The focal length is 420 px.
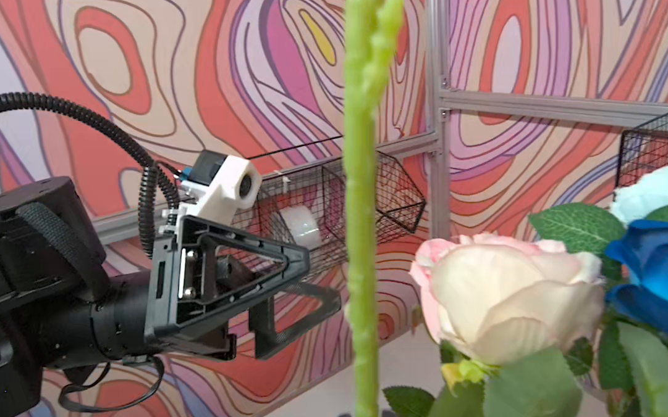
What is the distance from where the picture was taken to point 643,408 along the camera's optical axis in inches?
6.22

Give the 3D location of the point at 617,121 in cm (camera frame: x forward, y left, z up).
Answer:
(58.3, -42.4, 12.1)

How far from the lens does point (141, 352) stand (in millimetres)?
297

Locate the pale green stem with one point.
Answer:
(364,215)

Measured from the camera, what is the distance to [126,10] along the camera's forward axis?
55.8 centimetres

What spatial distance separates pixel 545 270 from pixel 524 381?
42 millimetres

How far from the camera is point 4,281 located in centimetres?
27.4

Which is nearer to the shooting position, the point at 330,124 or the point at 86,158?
the point at 86,158

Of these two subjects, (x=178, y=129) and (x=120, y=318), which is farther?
(x=178, y=129)

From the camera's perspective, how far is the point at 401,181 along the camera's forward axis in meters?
0.84

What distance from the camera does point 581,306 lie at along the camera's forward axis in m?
0.15

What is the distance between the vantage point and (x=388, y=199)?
832 millimetres

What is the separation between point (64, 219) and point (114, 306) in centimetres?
6.3

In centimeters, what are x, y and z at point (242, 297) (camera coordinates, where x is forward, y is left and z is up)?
(25.2, 5.3, -4.9)

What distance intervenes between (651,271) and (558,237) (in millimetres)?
51

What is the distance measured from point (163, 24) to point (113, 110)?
0.13 meters

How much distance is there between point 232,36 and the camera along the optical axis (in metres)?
0.63
